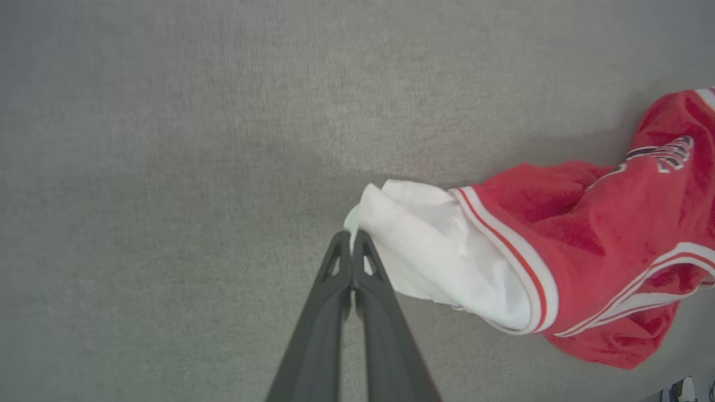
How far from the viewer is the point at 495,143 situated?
8.43 inches

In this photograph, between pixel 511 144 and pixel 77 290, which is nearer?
pixel 77 290

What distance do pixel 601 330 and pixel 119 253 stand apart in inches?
13.80

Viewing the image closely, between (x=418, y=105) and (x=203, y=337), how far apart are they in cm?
21.4

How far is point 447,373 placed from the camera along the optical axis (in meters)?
0.205

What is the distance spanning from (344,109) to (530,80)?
16.4 cm

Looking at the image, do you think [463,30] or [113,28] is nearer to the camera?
[113,28]

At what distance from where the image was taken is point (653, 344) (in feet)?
0.697

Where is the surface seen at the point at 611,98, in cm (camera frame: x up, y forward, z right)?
(8.8, 24.6, 24.1)

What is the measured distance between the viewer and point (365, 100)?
198mm

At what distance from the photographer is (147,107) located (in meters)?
0.171

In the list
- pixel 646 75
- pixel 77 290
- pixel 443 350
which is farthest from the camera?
pixel 646 75

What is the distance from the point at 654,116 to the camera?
0.778 ft

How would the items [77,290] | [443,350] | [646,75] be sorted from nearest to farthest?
[77,290], [443,350], [646,75]

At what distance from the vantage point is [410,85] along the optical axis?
205 mm

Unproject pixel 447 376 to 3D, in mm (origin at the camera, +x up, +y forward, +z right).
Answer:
(-142, 205, 70)

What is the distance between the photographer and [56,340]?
6.05 inches

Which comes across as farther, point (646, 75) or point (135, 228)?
point (646, 75)

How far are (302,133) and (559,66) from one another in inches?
9.28

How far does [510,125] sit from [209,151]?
0.224 m

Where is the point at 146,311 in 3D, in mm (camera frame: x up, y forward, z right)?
(-73, 162, -127)

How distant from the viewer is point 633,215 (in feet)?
0.533

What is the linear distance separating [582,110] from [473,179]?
0.132 m
